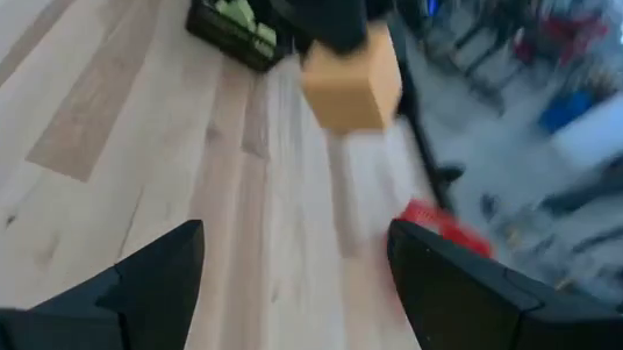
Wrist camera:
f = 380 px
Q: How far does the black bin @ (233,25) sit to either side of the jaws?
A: left: 0.050 meters
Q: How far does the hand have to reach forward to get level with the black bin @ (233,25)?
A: 0.419 meters
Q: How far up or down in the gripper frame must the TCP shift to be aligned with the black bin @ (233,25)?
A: up: 0.064 meters
